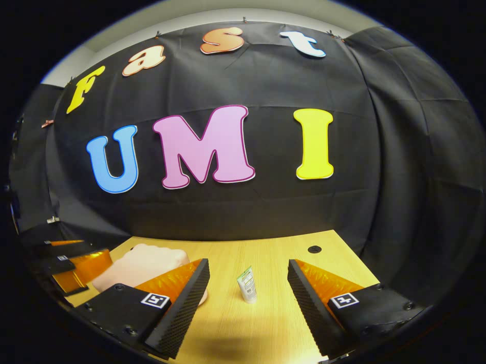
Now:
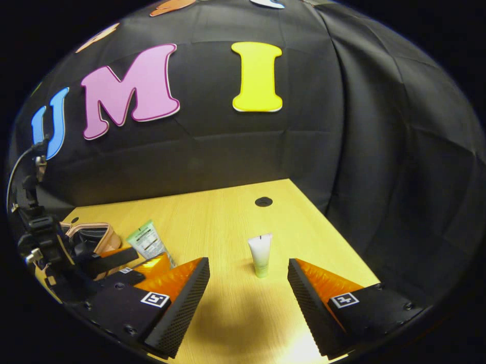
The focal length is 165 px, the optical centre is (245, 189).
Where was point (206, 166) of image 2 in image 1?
[271, 219]
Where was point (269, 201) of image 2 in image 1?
[319, 249]
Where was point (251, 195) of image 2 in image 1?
[305, 243]
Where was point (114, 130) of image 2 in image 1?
[194, 184]
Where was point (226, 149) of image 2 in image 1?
[288, 207]
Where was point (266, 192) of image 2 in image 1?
[316, 242]
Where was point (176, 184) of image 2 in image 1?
[243, 232]
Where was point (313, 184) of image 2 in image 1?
[352, 232]
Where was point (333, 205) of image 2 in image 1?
[367, 248]
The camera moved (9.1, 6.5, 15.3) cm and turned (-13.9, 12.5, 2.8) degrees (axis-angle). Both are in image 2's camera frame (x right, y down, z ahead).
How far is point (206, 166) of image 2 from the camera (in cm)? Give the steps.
In image 1: (271, 219)
Lens distortion: too large to triangulate
Depth ≈ 54.7 cm
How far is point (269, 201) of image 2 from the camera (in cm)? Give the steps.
In image 1: (319, 249)
Lens distortion: too large to triangulate
Depth ≈ 52.2 cm
